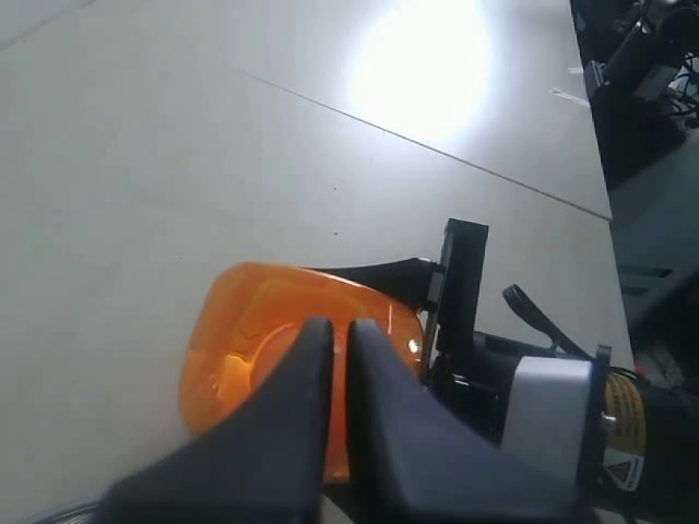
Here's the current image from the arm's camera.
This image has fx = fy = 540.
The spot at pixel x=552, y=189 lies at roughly 0.63 m from the camera.
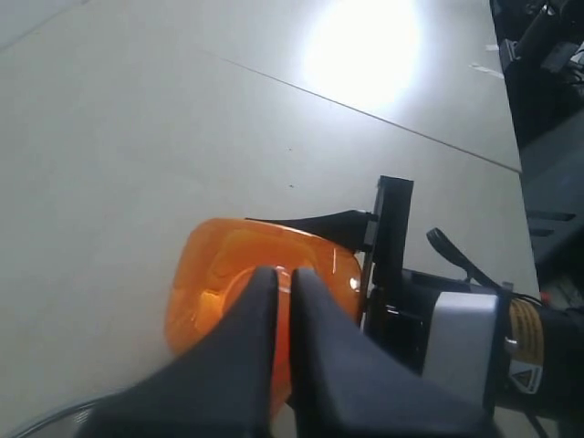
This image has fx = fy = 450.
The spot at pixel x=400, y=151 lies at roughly 0.61 m from the camera.
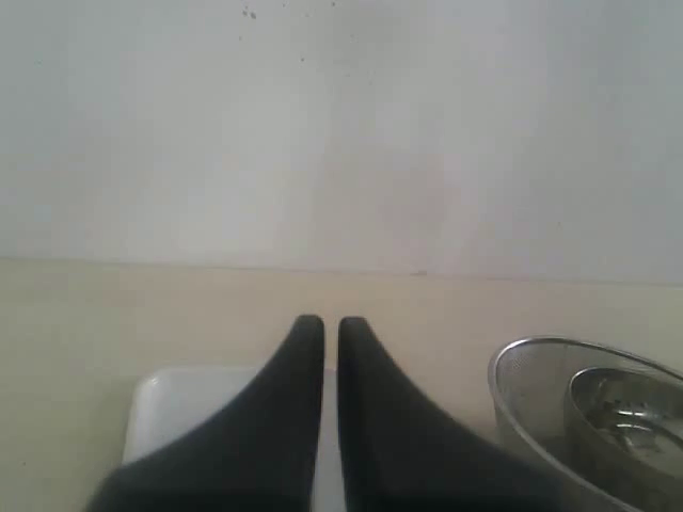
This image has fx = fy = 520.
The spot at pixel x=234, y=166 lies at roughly 0.67 m from the camera.
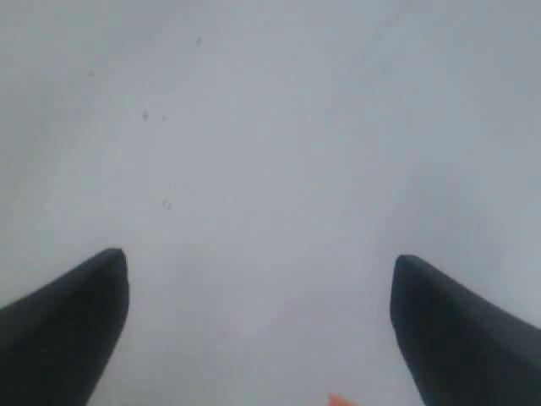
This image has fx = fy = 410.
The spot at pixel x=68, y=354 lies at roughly 0.09 m from the camera.
